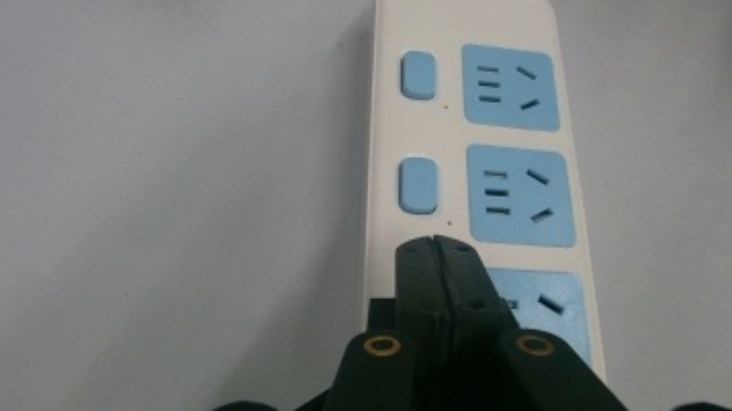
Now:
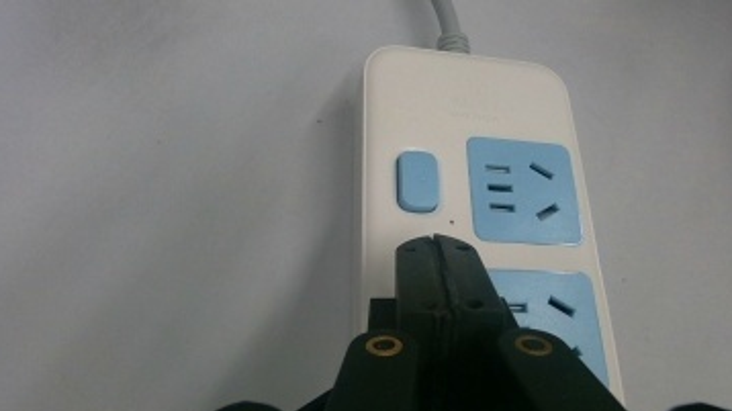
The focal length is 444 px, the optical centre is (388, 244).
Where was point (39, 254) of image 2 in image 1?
[111, 139]
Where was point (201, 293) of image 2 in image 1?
[238, 174]
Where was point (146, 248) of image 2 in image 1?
[194, 138]
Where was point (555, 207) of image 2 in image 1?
[537, 101]
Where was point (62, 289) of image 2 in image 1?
[128, 166]
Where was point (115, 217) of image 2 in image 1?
[170, 114]
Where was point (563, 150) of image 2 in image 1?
[547, 57]
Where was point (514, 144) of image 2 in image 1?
[503, 50]
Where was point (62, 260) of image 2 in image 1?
[128, 145]
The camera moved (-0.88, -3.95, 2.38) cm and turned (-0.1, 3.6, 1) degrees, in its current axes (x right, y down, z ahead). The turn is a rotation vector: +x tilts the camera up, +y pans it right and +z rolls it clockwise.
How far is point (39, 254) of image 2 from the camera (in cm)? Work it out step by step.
In image 1: (111, 139)
Lens distortion: small
Corrected for the turn = (111, 139) rotated by (0.1, -3.6, -1) degrees = (69, 139)
Disparity in y = 139 - 254 = -115 px
Pixels from centre = 139 - 244 = -105 px
Depth = (focal length * move down - pixels from centre * move ahead) / disparity = (444 * (-3.95) - (-105) * 2.38) / (-115) = (-1753.8 - (-249.9)) / (-115) = -1503.9 / (-115) = 13.1 cm
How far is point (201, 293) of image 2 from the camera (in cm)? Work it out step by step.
In image 1: (238, 174)
Lens distortion: small
Corrected for the turn = (238, 174) rotated by (0.1, -3.6, -1) degrees = (205, 174)
Disparity in y = 174 - 293 = -119 px
Pixels from centre = 174 - 244 = -70 px
Depth = (focal length * move down - pixels from centre * move ahead) / disparity = (444 * (-3.95) - (-70) * 2.38) / (-119) = (-1753.8 - (-166.6)) / (-119) = -1587.2 / (-119) = 13.3 cm
